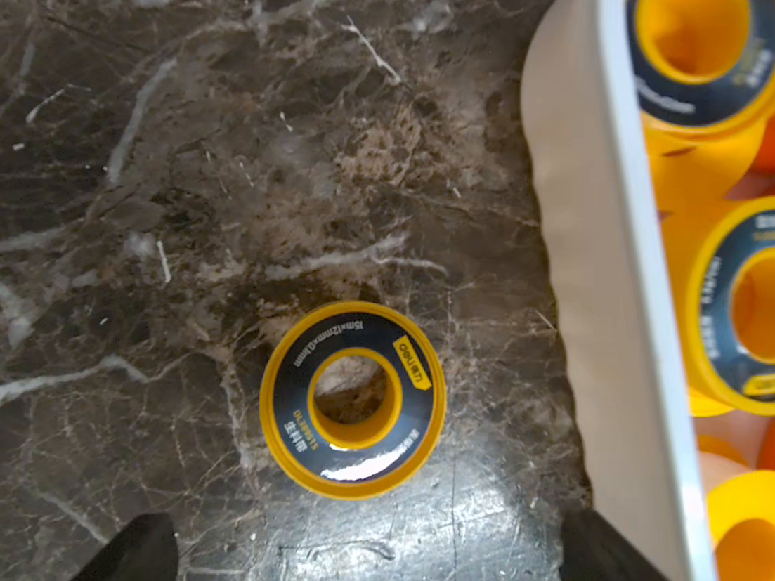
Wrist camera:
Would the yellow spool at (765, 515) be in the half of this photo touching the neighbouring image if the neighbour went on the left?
No.
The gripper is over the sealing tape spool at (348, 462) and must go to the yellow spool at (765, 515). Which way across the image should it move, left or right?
Right.
